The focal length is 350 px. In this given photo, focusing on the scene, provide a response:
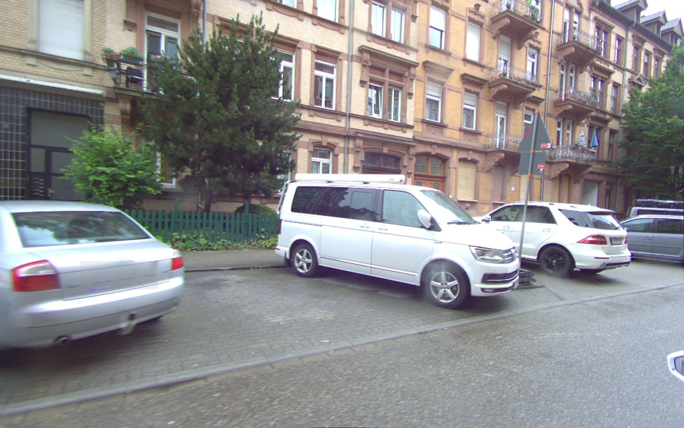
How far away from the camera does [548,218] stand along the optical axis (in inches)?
347

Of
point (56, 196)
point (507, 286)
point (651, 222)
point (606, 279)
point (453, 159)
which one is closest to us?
point (507, 286)

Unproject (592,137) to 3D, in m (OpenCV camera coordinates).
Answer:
(16.84, -5.14, 23.87)

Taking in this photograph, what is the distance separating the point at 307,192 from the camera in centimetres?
734

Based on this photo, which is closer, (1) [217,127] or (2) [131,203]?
(1) [217,127]

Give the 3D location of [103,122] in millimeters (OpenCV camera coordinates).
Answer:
(-7618, -2851, 11088)

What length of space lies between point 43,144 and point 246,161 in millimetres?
6170

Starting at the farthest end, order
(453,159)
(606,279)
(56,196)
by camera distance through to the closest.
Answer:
(453,159) → (56,196) → (606,279)

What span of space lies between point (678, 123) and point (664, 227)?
13507 mm

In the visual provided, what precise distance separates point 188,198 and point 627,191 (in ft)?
111

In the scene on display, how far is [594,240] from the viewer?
26.5 feet

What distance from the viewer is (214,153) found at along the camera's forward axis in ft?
32.2

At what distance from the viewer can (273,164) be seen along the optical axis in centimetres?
1130

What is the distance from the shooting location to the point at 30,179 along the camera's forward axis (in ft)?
34.2

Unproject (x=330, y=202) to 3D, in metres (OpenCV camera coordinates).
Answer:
(-0.28, -0.27, 6.81)

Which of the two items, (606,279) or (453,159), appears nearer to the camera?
(606,279)

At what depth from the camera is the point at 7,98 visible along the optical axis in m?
9.92

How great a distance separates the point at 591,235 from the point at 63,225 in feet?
32.4

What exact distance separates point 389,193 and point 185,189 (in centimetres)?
669

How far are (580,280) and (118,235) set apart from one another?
9.08 meters

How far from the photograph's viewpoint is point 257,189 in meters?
10.6

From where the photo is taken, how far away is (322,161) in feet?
50.9
